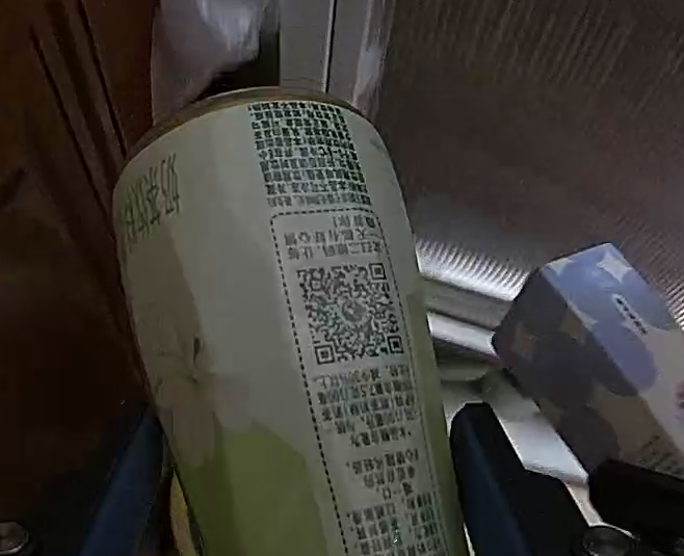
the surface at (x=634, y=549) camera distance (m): 0.074
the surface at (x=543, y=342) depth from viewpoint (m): 0.175
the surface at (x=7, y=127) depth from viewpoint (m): 0.161
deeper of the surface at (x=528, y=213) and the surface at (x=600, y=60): surface at (x=528, y=213)
